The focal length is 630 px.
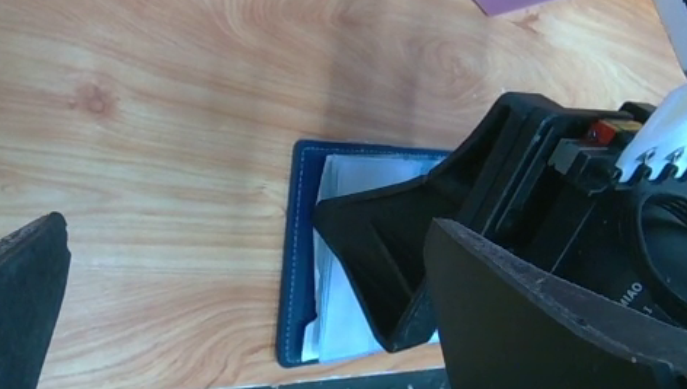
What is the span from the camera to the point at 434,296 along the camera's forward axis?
0.15 metres

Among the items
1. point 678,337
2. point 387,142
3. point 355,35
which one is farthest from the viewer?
point 387,142

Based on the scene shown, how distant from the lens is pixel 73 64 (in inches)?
8.33

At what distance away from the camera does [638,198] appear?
0.20m

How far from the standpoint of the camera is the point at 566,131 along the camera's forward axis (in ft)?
0.65

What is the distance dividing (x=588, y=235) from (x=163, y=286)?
155mm

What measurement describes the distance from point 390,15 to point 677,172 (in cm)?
14.9

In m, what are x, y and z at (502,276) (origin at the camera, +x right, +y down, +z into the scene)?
(0.026, 0.014, 0.112)

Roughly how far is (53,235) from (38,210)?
91 millimetres

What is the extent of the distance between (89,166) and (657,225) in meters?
0.19

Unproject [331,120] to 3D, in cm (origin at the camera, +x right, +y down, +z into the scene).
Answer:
(-0.7, -3.5, 29.2)

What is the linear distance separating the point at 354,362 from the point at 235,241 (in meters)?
0.10

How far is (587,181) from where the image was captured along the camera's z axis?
19.3 centimetres

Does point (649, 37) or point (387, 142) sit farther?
point (649, 37)

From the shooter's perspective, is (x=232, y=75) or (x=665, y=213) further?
(x=232, y=75)

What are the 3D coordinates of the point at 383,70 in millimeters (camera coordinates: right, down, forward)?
(19, -61, 310)

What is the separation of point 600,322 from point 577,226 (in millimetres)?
110

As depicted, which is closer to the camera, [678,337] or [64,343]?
[678,337]

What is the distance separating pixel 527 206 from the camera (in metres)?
0.21

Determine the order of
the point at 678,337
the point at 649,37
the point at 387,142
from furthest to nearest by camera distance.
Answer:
the point at 649,37 → the point at 387,142 → the point at 678,337

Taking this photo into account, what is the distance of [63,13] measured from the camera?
0.21 meters

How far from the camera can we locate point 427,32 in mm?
326

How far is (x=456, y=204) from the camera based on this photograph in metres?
0.22
